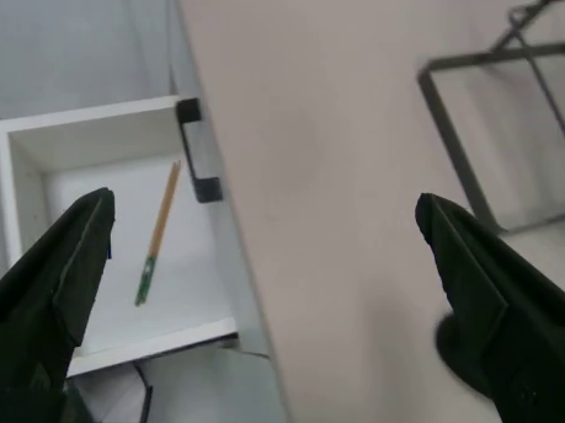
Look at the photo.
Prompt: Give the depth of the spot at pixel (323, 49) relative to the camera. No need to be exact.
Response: 28 cm

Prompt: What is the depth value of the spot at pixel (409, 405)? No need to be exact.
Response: 22 cm

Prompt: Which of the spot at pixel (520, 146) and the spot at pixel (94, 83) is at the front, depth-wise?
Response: the spot at pixel (520, 146)

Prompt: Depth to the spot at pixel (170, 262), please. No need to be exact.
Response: 59 cm

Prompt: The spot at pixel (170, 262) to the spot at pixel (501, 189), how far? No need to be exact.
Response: 45 cm

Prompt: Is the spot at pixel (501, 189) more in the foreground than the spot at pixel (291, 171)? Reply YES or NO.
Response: NO

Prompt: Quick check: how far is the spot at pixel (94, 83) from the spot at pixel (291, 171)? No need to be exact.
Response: 99 cm

